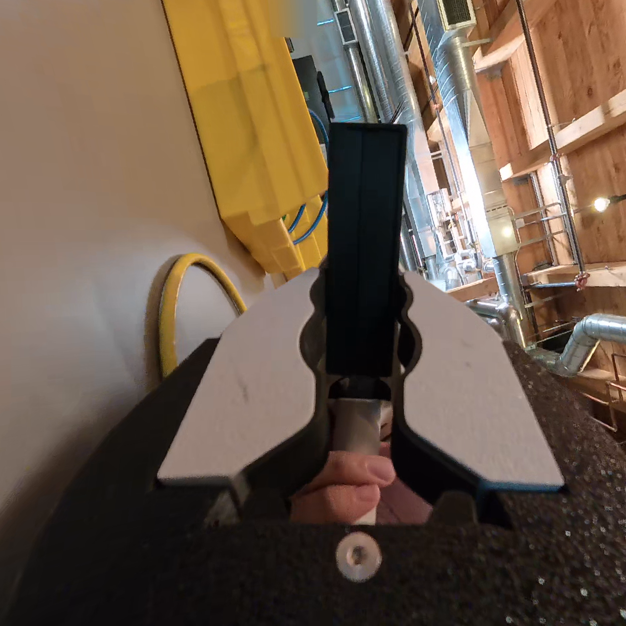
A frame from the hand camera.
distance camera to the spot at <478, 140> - 3531 mm
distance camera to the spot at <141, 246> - 172 mm
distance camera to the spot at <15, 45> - 128 mm
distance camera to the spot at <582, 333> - 2765 mm
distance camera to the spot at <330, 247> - 121 mm
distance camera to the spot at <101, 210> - 148 mm
